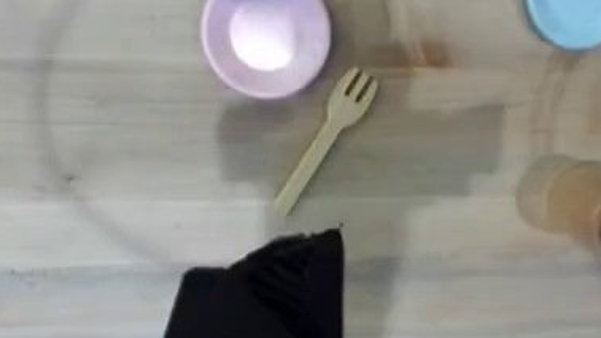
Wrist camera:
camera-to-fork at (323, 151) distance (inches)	15.6
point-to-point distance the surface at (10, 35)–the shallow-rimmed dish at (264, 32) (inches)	6.0
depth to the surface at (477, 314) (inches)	17.2
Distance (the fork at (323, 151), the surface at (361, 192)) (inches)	1.6
